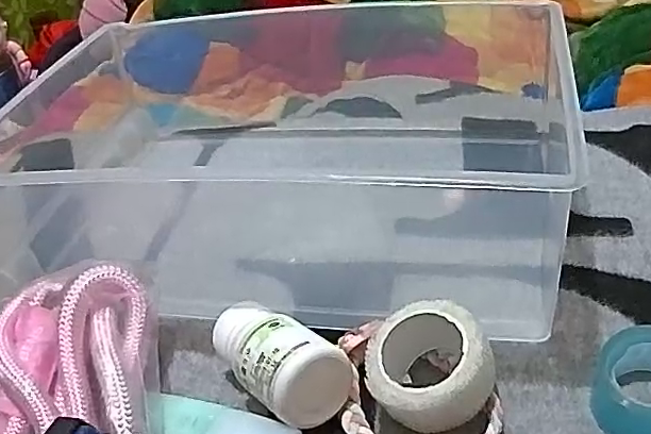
1. Suppose this picture is shown in an ordinary, unmirrored preview. Does the white pill bottle @ column 278, row 365 appear on the left or right side of the blue tape roll?
left
2. If a tool sweeps the white pill bottle @ column 278, row 365 leftward in the camera image, does the white pill bottle @ column 278, row 365 get closer to the blue tape roll?
no
